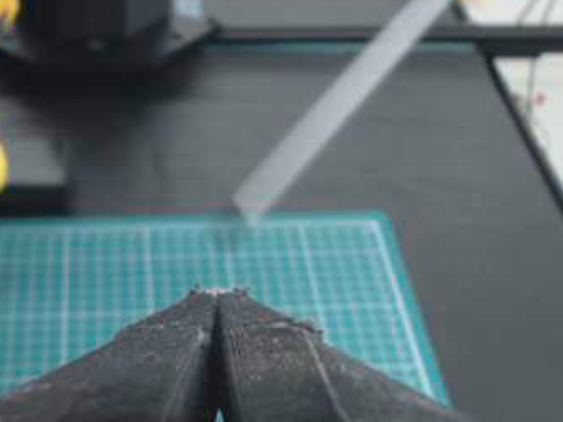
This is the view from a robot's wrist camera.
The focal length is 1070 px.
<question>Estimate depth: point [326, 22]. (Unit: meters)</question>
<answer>It's 0.878 m away.</answer>
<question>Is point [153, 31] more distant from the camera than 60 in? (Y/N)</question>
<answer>N.</answer>
